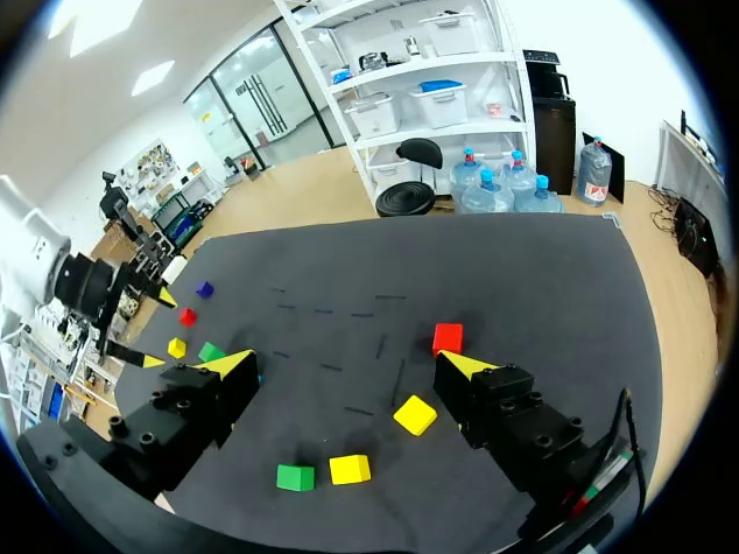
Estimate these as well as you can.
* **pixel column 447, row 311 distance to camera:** 299 mm
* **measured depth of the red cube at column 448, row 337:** 247 mm
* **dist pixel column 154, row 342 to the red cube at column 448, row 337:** 736 mm
